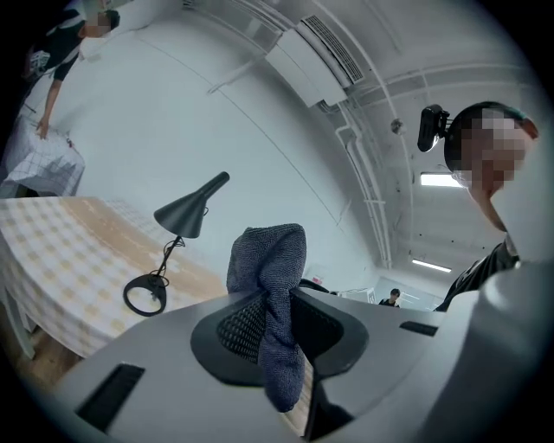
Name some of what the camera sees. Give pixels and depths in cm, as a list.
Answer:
- lamp [186, 212]: 31.6 cm
- cloth [269, 285]: 9.7 cm

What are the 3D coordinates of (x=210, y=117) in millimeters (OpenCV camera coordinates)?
(-647, -1040, 1001)

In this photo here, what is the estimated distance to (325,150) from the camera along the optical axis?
6.101ft

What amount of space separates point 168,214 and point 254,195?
1099 mm

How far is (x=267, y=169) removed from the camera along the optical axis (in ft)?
4.57

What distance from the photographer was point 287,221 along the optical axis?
5.321 ft

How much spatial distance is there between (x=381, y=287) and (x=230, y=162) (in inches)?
216.21

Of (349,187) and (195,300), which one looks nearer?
(195,300)

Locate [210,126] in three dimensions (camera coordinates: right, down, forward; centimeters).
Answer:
(-63.6, -93.0, 102.2)

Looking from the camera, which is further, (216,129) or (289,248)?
(216,129)

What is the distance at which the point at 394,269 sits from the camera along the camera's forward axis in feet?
11.23

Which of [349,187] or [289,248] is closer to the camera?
[289,248]

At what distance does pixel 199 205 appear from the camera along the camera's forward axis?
1.157 feet

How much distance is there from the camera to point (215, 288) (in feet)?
2.27

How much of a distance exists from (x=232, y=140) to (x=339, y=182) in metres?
1.85

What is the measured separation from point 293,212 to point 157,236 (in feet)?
4.71

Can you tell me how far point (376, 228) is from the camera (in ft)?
8.18

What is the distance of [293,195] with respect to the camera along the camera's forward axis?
1620mm
